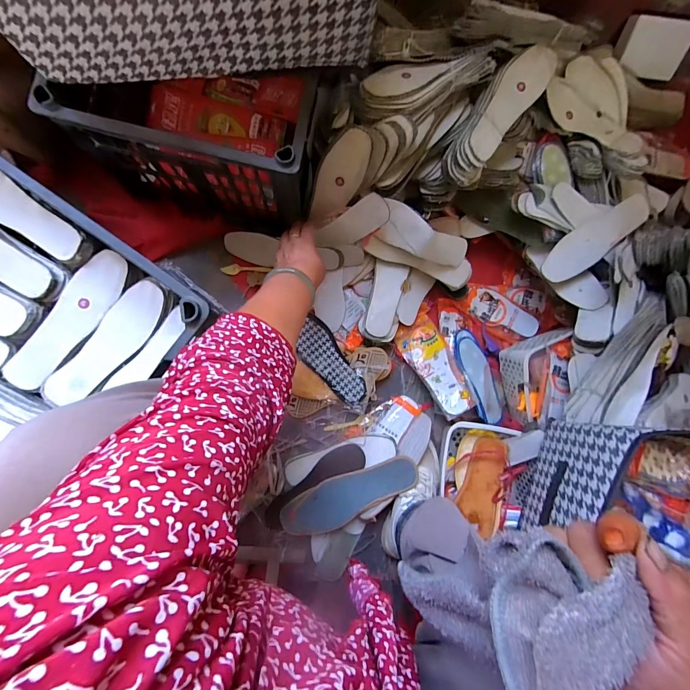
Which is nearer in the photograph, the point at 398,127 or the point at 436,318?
the point at 398,127

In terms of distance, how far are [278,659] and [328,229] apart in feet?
1.851

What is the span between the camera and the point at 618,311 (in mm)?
617

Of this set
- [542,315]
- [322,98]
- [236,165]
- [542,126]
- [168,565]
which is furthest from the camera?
[542,315]

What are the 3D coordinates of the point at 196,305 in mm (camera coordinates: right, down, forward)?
(-181, -48, 415)

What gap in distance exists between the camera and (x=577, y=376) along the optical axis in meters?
0.609

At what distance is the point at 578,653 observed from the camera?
15.7 cm

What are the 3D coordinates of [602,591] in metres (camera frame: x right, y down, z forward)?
(0.126, 0.121, 0.167)

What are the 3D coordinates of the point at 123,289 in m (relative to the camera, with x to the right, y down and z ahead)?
(-0.338, -0.085, 0.522)

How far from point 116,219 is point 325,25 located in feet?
1.725

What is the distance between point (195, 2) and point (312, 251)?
0.285m

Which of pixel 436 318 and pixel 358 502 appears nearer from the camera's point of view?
pixel 358 502

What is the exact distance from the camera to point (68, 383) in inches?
19.84

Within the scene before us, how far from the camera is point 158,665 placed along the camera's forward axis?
0.364 ft

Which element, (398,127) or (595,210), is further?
(595,210)

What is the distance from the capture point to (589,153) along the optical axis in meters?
0.626

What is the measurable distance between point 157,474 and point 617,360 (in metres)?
0.717

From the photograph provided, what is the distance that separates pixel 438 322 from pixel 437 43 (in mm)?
477

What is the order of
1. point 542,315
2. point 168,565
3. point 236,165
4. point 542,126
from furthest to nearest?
1. point 542,315
2. point 542,126
3. point 236,165
4. point 168,565

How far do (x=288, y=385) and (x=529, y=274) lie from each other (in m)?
0.687

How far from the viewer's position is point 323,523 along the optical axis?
0.669 m

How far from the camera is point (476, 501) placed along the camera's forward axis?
2.136 feet

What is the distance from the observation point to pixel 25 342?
50.4cm
